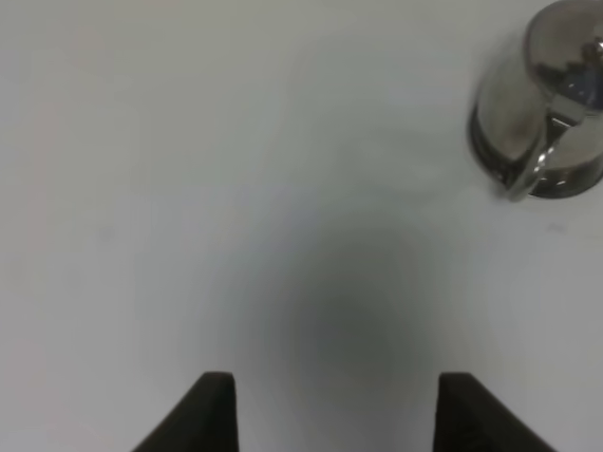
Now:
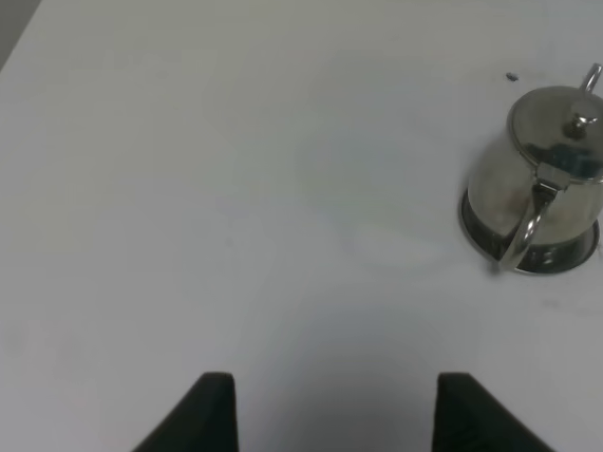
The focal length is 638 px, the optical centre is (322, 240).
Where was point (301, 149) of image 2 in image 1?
[302, 58]
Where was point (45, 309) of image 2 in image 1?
[50, 243]
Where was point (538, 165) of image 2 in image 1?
[552, 97]
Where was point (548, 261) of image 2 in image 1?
[561, 181]
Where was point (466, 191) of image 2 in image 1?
[476, 106]
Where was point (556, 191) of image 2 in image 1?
[569, 126]
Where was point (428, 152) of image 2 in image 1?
[439, 58]
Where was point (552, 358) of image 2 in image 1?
[554, 285]
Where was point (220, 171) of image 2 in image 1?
[216, 86]
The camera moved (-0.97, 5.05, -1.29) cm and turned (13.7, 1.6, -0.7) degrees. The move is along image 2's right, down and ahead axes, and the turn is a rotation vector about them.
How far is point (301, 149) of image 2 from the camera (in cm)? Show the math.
In image 1: (302, 58)
Lens distortion: small
With the camera's turn undone = (302, 58) rotated by (-13.7, -1.6, 0.7) degrees = (286, 215)
Shift in y = 215 - 149 = 66 px
Pixels from centre = 215 - 240 = -25 px
Depth = (focal length * move down - pixels from centre * move ahead) / shift = (638 * 5.05 - (-25) * (-1.29)) / 66 = (3221.9 - 32.25) / 66 = 3189.65 / 66 = 48.3 cm
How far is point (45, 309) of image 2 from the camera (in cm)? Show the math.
In image 1: (50, 243)
Lens distortion: small
With the camera's turn undone = (50, 243) rotated by (-13.7, -1.6, 0.7) degrees = (19, 396)
Shift in y = 396 - 309 = 87 px
Pixels from centre = 396 - 240 = 156 px
Depth = (focal length * move down - pixels from centre * move ahead) / shift = (638 * 5.05 - 156 * (-1.29)) / 87 = (3221.9 - (-201.24)) / 87 = 3423.14 / 87 = 39.3 cm
